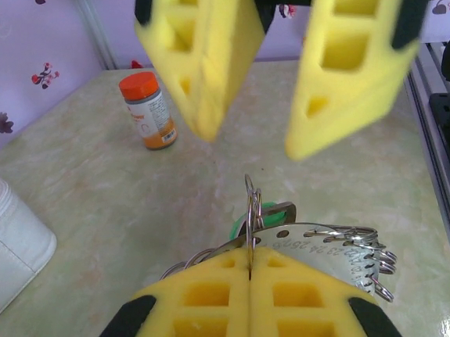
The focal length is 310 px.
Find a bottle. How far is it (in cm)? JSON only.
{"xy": [139, 88], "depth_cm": 41.7}
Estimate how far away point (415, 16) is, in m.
0.069
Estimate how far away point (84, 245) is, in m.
0.351
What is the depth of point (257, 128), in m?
0.480
